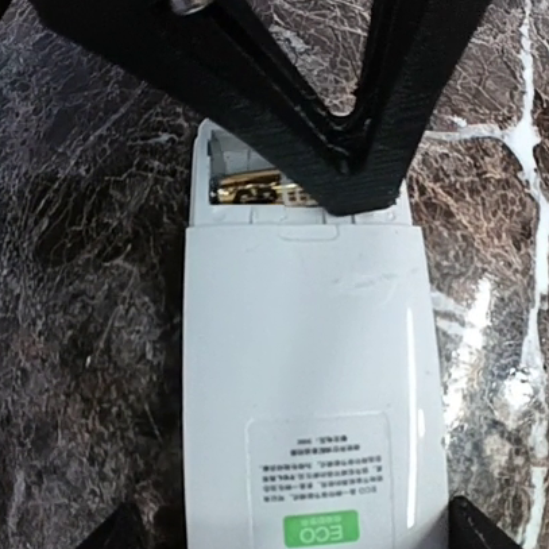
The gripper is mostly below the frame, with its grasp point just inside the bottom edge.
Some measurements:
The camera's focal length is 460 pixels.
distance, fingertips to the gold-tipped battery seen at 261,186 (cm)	8
